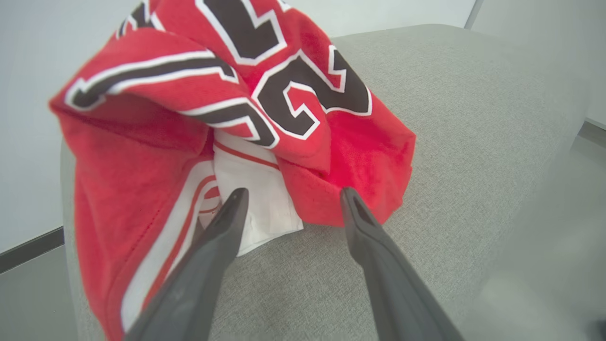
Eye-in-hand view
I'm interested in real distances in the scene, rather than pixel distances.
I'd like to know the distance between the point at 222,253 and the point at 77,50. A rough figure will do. Approx. 49 cm
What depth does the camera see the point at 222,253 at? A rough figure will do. Approx. 8 cm
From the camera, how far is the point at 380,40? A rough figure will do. Approx. 44 cm
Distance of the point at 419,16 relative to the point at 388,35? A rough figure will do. Approx. 35 cm
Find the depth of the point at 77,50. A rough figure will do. Approx. 34 cm
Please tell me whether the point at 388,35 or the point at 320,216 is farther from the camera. The point at 388,35
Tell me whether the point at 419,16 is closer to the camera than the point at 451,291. No
